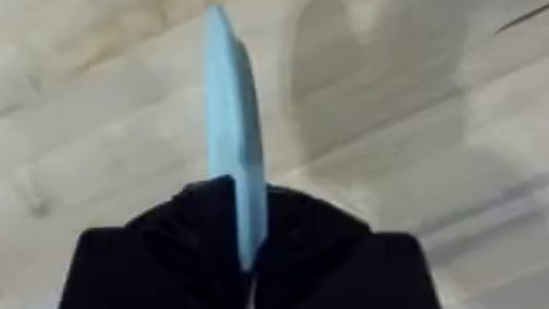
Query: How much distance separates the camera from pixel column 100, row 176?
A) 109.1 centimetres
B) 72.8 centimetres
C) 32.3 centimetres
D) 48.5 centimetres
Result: D
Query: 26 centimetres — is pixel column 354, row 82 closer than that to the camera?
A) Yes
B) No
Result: B
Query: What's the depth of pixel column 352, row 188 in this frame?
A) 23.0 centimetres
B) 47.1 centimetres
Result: B
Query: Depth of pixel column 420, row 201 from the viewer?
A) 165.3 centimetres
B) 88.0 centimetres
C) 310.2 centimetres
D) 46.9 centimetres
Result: D
